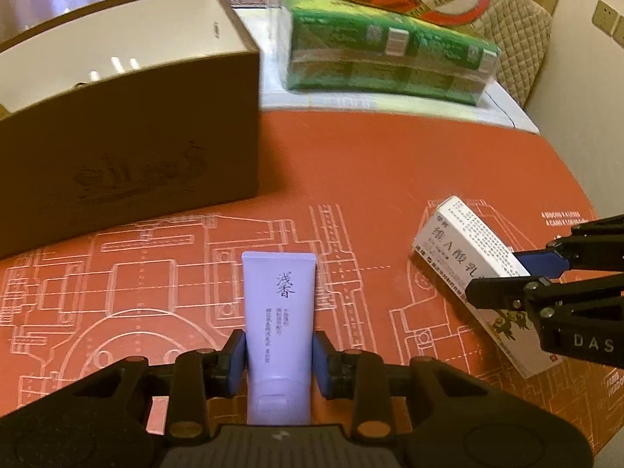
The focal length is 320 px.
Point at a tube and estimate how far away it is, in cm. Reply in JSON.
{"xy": [279, 279], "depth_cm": 16.9}
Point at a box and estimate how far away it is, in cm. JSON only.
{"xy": [456, 243], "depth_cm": 17.3}
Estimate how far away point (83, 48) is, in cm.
26.6
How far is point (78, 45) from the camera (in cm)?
25.8
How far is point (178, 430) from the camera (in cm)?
6.0
